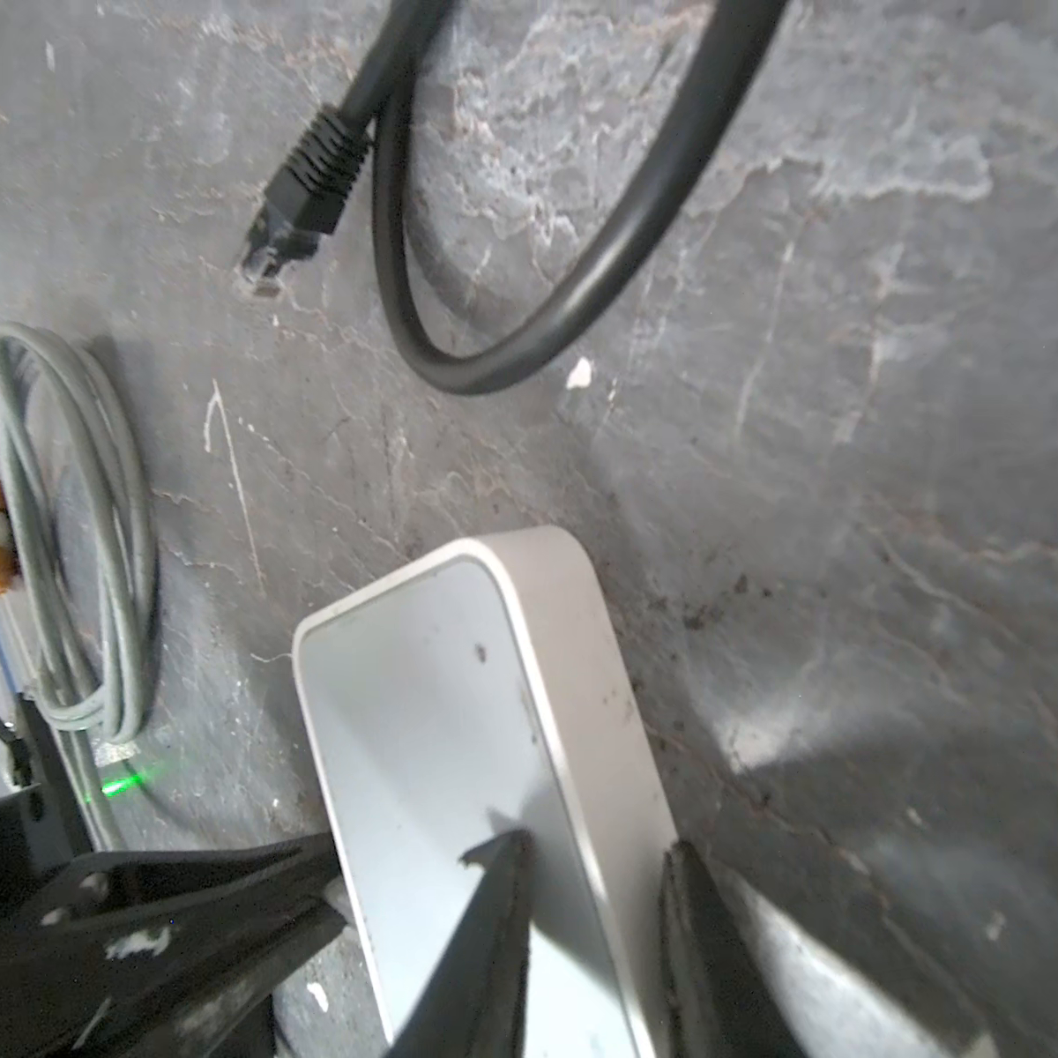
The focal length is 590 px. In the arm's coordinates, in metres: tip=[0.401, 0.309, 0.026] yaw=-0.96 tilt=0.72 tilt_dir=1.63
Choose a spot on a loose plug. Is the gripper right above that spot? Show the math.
Loose plug: at (291, 219)
Where the gripper would land: (595, 868)
Gap right in the image ≈ -0.074 m
Gap up in the image ≈ 0.108 m
Image right, in the arm's axes = (cos(yaw), sin(yaw)) = (cos(-0.96), sin(-0.96)) = (0.574, -0.819)
Image up, in the arm's axes = (-sin(yaw), cos(yaw)) = (0.819, 0.574)
Move = gap right · image right + gap up · image up = -0.074 · (0.574, -0.819) + 0.108 · (0.819, 0.574) = (0.046, 0.123) m
Target = tip + move = (0.401, 0.309) + (0.046, 0.123) = (0.447, 0.432) m
Length of the move = √(0.046² + 0.123²) = 0.131 m
Lined up (within 0.02 m)? 0.131 ≥ 0.02, so no
